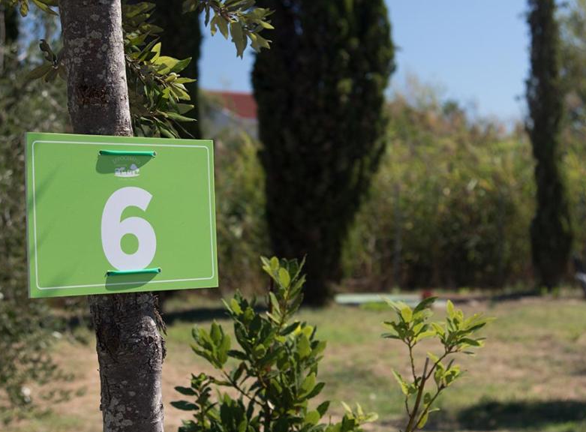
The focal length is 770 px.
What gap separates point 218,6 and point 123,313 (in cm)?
88

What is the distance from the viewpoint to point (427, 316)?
7.08 feet

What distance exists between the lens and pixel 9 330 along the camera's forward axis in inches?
177

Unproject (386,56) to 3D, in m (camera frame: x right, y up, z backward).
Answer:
(1.19, 2.04, -9.81)

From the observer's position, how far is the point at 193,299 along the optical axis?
11059mm

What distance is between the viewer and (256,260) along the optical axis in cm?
1090

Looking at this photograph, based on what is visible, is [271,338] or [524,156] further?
[524,156]

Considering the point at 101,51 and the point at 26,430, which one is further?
the point at 26,430

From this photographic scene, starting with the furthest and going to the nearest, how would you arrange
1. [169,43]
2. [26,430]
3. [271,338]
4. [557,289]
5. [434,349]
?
[557,289] → [169,43] → [434,349] → [26,430] → [271,338]

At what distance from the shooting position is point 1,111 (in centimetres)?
429

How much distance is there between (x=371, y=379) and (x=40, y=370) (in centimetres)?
258

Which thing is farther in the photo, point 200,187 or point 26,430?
point 26,430

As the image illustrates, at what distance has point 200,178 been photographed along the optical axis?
69.6 inches

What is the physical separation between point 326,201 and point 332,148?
0.67 meters

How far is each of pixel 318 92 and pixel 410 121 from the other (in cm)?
1116

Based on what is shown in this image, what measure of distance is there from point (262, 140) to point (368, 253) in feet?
10.3

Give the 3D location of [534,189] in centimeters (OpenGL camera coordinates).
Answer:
(375, 41, -1189)

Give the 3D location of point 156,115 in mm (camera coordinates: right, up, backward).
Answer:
(-347, 255, -1946)

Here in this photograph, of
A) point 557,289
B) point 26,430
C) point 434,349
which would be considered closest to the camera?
point 26,430

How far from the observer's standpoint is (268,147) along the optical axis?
968 centimetres

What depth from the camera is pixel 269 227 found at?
9827 millimetres

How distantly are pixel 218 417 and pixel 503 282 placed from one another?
1021 cm

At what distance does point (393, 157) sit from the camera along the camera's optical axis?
12.6m
